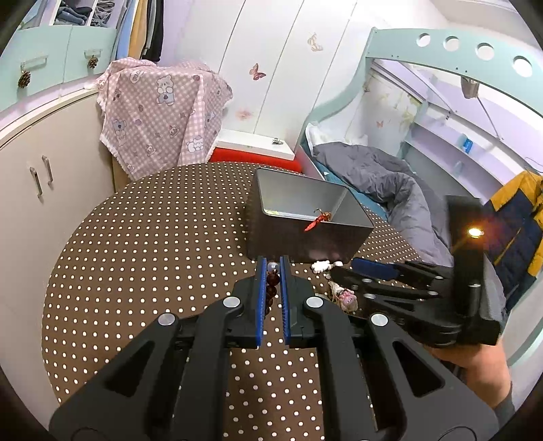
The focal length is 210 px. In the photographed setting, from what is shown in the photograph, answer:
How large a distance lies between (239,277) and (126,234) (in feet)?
0.447

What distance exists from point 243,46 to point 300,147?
35.92 inches

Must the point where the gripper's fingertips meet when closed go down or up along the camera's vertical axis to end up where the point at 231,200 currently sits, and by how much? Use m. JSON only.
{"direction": "up", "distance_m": 0.048}

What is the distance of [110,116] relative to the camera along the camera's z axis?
2.100 ft

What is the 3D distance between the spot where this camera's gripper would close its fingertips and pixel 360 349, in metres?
0.079

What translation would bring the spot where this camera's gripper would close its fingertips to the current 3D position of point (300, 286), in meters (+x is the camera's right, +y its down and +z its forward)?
(0.013, 0.000, -0.040)

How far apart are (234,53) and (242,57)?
0.212ft

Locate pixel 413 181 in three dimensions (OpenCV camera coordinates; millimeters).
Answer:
(733, -145, 908)

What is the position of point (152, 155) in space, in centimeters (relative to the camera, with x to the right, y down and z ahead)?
(-52.7, -24.1, 80.6)

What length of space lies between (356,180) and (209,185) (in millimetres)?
1078

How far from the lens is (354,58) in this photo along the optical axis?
1.273 m

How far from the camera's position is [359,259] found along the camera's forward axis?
8.54 inches

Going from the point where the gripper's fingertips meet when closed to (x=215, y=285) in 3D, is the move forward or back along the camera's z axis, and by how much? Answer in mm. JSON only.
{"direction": "forward", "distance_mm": 59}

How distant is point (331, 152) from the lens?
4.489 ft

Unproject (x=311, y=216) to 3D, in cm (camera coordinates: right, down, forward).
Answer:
(6.0, 1.0, 32.1)

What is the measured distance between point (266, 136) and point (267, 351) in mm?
1630

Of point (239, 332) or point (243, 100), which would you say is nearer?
point (239, 332)

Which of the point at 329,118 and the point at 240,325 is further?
the point at 329,118

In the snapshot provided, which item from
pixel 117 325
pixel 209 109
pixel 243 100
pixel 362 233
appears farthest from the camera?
pixel 243 100

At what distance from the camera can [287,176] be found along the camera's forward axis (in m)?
0.273

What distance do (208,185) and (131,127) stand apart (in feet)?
2.399

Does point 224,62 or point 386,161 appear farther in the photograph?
point 386,161

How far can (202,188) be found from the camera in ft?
0.995

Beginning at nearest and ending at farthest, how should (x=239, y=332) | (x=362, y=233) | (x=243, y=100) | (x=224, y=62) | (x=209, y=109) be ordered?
(x=239, y=332) → (x=362, y=233) → (x=209, y=109) → (x=224, y=62) → (x=243, y=100)

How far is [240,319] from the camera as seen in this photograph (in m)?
0.071

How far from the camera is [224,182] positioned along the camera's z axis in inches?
13.12

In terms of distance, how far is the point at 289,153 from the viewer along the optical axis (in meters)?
1.431
